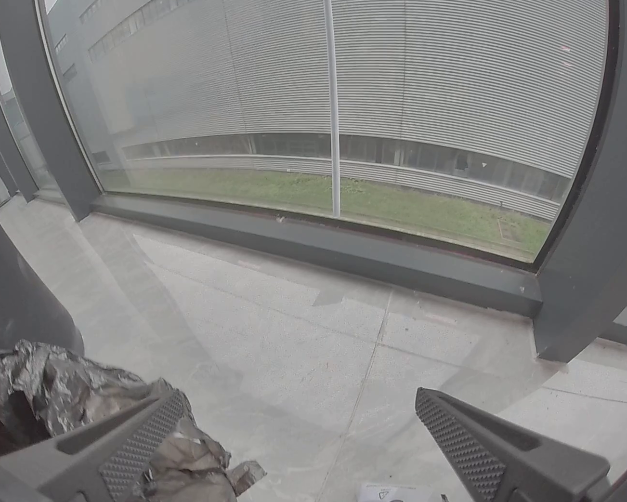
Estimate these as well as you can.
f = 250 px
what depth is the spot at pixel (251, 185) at 54.1 cm
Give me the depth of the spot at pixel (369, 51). 30.6 cm
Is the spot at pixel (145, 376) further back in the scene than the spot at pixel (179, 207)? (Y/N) N
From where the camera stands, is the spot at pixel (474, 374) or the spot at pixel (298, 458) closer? the spot at pixel (298, 458)
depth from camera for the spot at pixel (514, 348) 31.4 cm
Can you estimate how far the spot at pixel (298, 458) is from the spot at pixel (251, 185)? 51.0 cm
